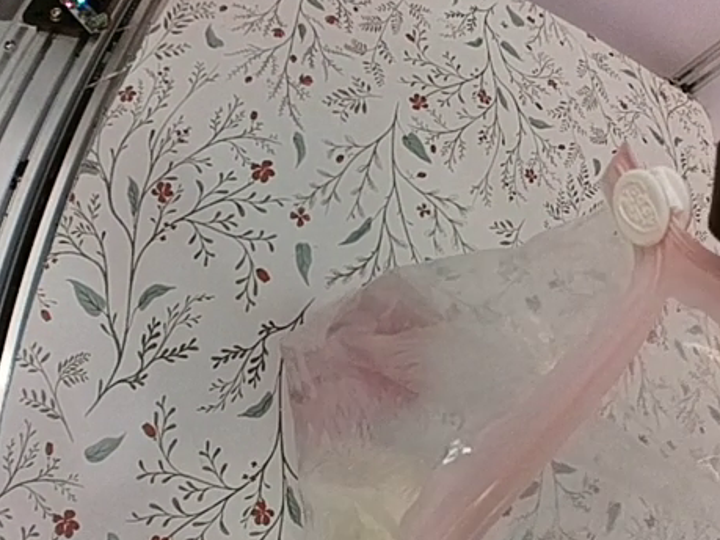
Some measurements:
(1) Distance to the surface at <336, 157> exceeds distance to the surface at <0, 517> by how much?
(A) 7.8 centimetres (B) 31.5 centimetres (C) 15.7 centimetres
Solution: (C)
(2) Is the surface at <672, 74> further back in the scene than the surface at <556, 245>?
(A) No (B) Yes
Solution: (B)
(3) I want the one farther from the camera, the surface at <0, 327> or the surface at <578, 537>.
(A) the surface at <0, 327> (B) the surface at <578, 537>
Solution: (B)
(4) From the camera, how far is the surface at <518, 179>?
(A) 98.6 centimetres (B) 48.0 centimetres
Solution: (B)
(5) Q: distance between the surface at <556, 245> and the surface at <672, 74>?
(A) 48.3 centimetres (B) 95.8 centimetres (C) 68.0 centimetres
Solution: (A)
